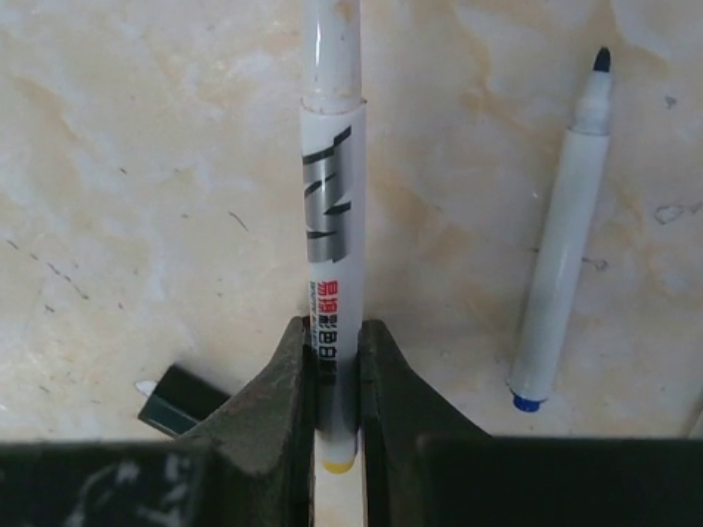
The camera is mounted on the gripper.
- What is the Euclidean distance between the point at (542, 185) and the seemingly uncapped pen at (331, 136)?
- About 6.0 cm.
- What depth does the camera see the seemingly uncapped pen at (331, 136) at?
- About 9.2 cm.
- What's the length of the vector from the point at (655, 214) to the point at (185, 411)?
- About 12.7 cm.
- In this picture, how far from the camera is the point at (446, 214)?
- About 13.6 cm.
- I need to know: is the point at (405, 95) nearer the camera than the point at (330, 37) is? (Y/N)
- N.
